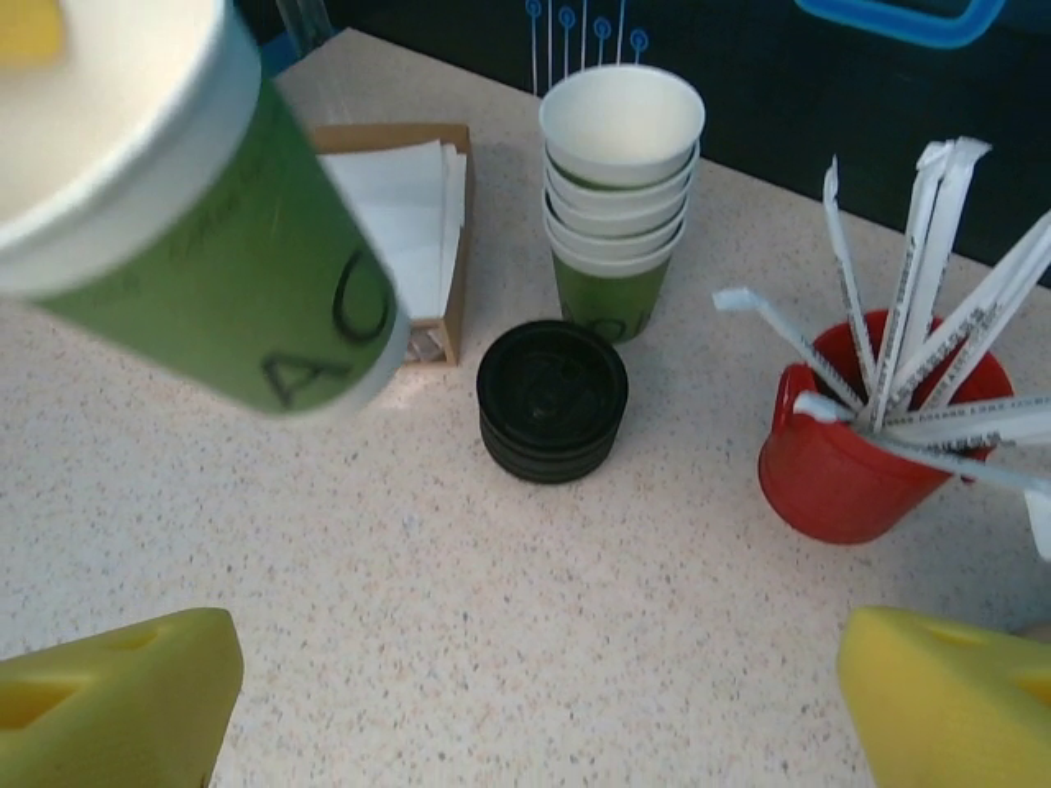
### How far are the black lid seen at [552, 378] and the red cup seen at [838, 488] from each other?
0.175 meters

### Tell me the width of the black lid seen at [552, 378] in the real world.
0.088 meters

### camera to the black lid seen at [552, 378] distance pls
0.406 meters

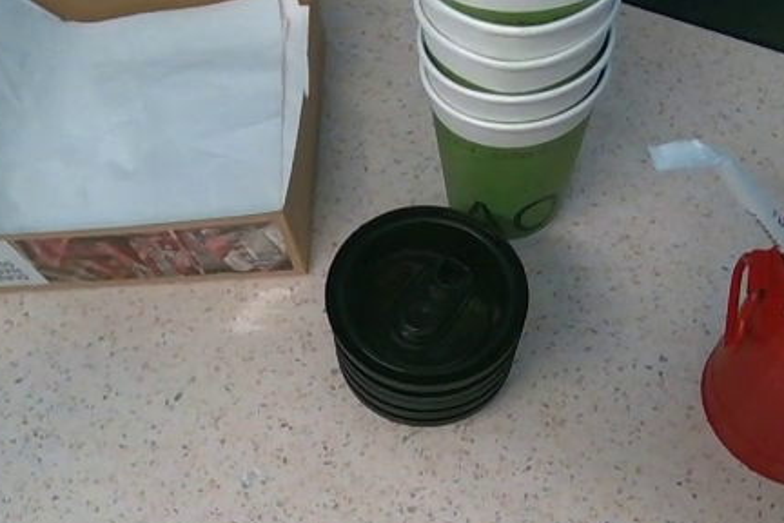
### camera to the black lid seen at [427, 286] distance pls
0.341 meters

